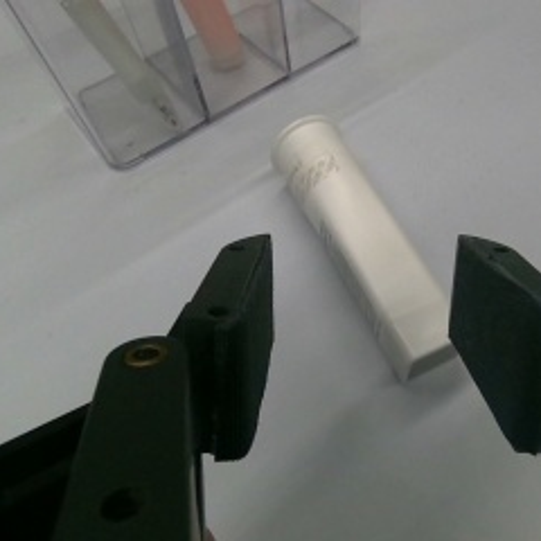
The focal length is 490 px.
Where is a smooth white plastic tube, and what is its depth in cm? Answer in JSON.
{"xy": [388, 280], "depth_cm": 14.1}
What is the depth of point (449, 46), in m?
0.222
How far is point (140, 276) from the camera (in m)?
0.169
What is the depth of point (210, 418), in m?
0.076
